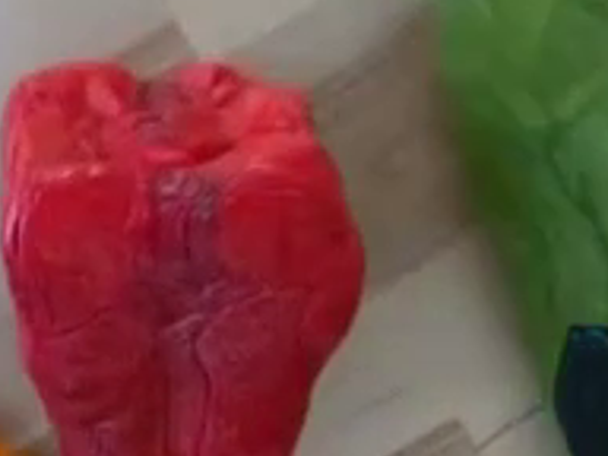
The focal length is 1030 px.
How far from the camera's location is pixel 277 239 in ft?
0.502

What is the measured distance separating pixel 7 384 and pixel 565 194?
11.2 cm

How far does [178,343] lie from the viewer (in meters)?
0.157

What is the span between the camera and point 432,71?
0.672ft

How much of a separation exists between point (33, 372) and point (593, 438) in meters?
0.086

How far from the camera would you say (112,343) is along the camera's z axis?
15.6cm

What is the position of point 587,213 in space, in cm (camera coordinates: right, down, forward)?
(4.7, -0.3, 18.5)

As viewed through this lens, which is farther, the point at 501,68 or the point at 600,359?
the point at 501,68

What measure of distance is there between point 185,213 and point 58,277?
21mm

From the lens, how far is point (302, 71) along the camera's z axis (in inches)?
7.91

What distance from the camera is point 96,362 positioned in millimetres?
156

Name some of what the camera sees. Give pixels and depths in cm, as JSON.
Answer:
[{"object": "red bell pepper", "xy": [175, 277], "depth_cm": 15.4}, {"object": "green cucumber", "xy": [587, 137], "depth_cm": 18.1}]

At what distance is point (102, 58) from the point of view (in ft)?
0.637

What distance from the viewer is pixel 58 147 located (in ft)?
0.515

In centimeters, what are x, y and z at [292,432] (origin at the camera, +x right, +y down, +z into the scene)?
(-0.3, 3.3, 16.8)

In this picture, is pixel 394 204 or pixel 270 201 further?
pixel 394 204

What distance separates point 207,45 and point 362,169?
3.9 cm
